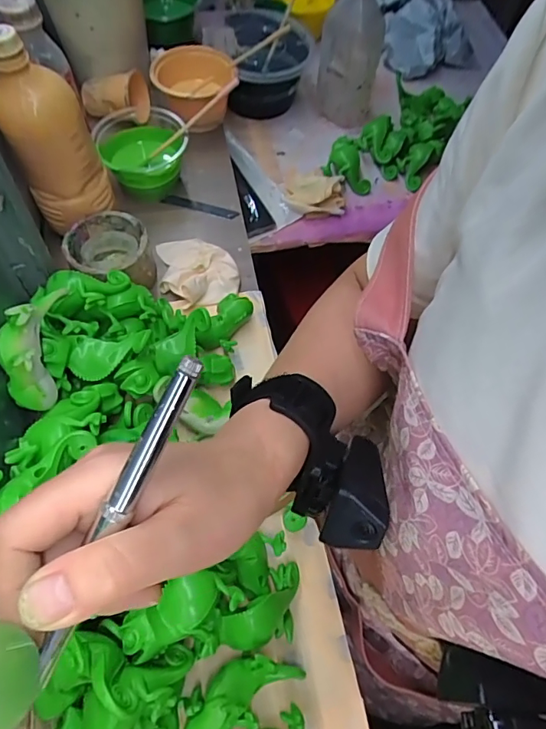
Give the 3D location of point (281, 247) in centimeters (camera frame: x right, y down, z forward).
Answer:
(1.2, -16.8, 68.4)

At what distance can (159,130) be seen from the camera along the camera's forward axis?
0.632 meters

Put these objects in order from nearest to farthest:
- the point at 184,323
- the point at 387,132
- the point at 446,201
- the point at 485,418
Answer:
1. the point at 485,418
2. the point at 446,201
3. the point at 184,323
4. the point at 387,132

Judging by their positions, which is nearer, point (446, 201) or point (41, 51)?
point (446, 201)

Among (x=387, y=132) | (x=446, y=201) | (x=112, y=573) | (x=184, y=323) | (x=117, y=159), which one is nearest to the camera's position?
(x=112, y=573)

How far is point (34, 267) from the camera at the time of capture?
18.01 inches

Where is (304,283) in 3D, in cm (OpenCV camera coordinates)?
(4.6, -12.0, 69.8)

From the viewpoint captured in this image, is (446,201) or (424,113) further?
(424,113)

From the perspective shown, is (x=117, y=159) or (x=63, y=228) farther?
(x=117, y=159)

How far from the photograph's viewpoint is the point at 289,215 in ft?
2.258

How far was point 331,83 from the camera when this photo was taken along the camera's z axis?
0.772 metres

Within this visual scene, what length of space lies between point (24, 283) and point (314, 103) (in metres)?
0.602

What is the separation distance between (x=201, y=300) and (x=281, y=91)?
42.6cm

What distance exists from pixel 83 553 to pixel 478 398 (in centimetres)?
15.8

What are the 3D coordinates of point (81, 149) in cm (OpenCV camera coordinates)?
(-19.7, -22.0, 49.2)

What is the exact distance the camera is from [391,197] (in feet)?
2.416

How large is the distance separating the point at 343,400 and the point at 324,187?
51.1 cm

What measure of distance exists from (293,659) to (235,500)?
0.280 m

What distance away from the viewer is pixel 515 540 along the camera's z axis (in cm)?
17.9

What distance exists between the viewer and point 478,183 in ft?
0.694

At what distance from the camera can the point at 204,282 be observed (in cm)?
55.0

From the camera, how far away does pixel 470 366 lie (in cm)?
19.8

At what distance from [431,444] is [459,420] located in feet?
0.061
